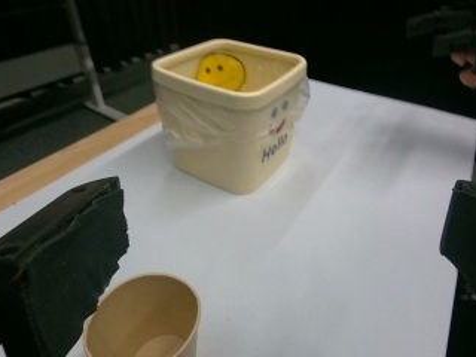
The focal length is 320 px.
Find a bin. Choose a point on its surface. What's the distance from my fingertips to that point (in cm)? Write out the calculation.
Where the fingertips would meet: at (280, 200), depth ≈ 11.4 cm
Bin: at (231, 127), depth ≈ 37.1 cm
Forward = object depth - fingertip depth = 37.1 - 11.4 = 25.7 cm
Right of the fingertips ≈ -3.4 cm
Down from the fingertips ≈ -6.7 cm
Straight-line distance = √(forward² + right² + down²) = √(25.7² + (-3.4)² + (-6.7)²) = 26.8 cm
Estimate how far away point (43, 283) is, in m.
0.060
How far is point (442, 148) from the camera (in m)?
0.542
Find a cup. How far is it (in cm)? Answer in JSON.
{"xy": [142, 319], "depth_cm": 26.0}
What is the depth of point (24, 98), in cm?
209.0
